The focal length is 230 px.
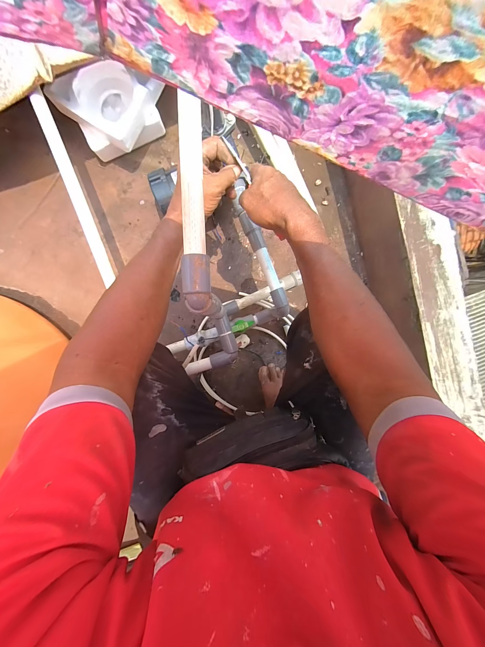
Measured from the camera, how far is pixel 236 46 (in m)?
0.11

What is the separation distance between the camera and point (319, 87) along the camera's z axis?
0.396 feet

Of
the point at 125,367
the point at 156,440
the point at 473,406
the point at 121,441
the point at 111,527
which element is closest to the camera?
the point at 111,527

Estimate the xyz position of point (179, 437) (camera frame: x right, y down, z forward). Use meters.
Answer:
(-0.098, 0.176, 0.362)

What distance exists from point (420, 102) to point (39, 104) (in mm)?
719

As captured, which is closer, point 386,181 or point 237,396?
point 386,181

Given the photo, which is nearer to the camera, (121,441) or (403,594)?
(403,594)

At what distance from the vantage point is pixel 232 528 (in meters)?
0.20

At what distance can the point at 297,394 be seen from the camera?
391mm

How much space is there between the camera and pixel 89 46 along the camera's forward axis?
0.14 meters

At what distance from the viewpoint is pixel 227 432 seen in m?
0.35

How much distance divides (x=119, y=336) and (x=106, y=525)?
181 mm

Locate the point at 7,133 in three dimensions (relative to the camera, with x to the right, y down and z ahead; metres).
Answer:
(-0.640, -0.516, 0.636)

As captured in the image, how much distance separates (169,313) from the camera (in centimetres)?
70.4

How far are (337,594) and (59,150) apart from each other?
2.561 ft

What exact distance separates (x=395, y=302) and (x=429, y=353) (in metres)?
0.14

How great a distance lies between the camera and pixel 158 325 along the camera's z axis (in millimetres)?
334

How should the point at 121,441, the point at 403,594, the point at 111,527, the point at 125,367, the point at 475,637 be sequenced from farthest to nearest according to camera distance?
the point at 125,367 → the point at 121,441 → the point at 111,527 → the point at 403,594 → the point at 475,637

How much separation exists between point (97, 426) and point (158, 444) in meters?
0.16

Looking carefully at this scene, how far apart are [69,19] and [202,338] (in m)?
0.52

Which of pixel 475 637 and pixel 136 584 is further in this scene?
pixel 136 584

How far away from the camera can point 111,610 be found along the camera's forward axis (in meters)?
0.13

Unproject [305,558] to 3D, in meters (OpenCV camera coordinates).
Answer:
(0.043, 0.162, 0.161)
